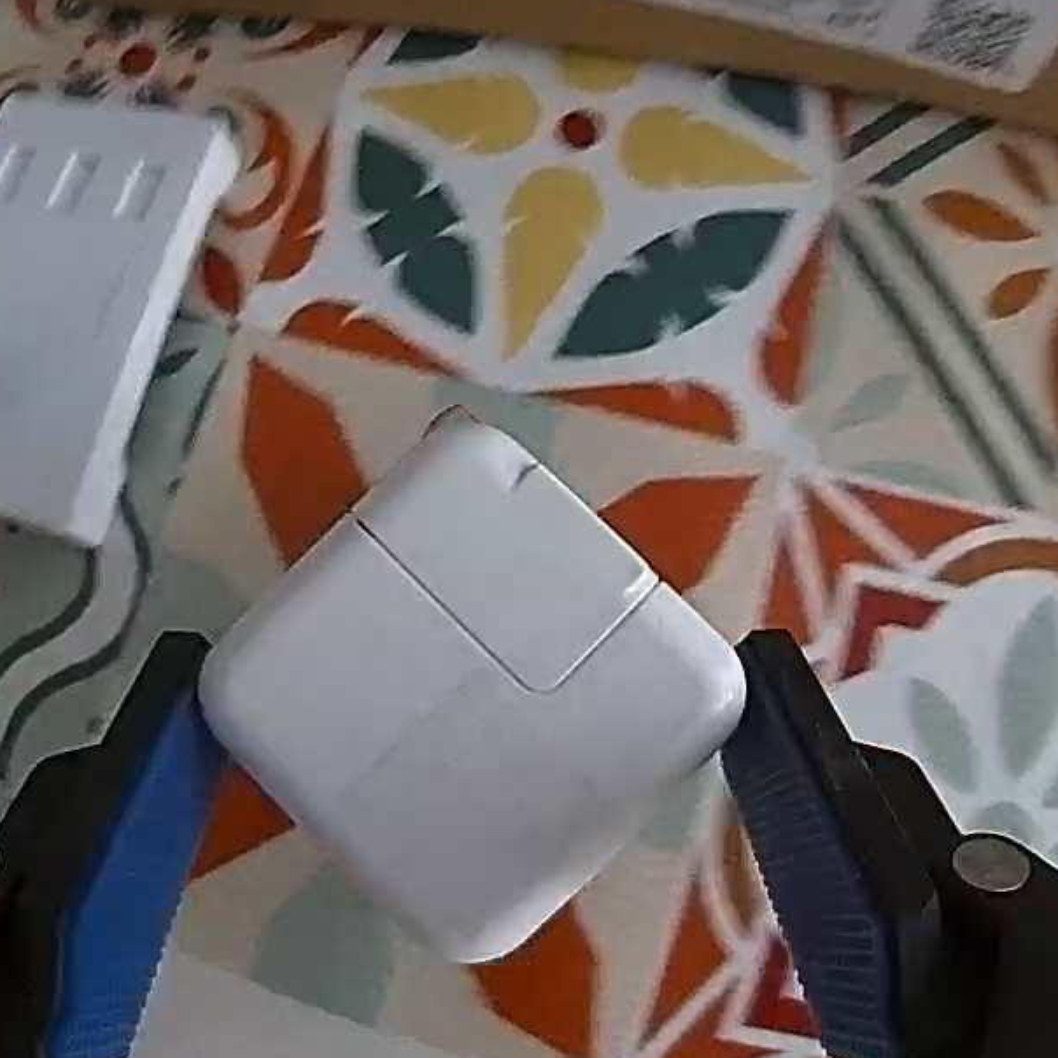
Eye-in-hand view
Working rightmost-first in the camera view, which should be grasped before the other, the square white charger at (x=475, y=680) or the flat white multi-port adapter at (x=53, y=326)?
=> the square white charger
If this photo were mirrored left-to-right, would the flat white multi-port adapter at (x=53, y=326) then appear to the right of the square white charger at (x=475, y=680)?
=> yes
